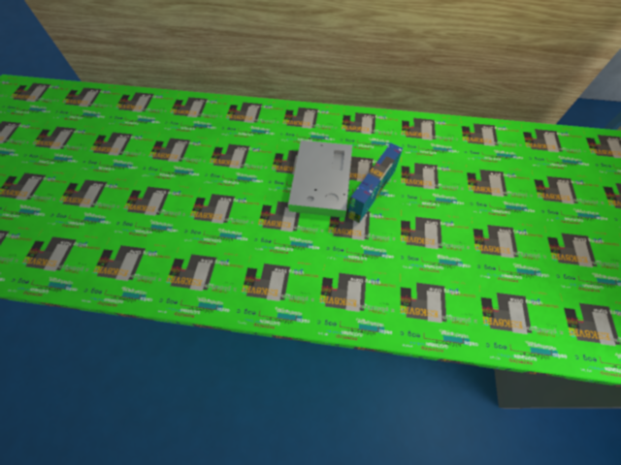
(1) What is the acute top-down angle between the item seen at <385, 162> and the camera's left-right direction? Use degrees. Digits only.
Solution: 56
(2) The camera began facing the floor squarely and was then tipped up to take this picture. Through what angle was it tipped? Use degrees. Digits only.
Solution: 28
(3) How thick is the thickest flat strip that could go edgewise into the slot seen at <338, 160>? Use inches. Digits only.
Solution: 1.0
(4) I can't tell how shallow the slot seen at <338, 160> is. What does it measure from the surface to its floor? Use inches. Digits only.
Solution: 0.4
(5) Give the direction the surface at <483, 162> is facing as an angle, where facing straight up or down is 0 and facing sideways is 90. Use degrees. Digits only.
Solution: 0
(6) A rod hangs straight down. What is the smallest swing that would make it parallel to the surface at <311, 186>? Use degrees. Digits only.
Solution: 89
